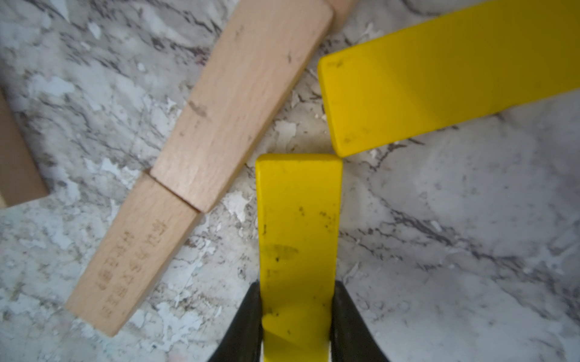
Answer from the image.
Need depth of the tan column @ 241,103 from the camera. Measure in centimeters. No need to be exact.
7
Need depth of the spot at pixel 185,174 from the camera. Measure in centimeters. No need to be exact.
7
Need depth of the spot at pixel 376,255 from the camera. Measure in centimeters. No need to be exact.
9
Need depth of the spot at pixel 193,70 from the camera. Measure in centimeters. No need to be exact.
8
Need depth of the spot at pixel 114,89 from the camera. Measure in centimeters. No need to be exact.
8
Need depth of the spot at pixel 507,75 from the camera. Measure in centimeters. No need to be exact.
6
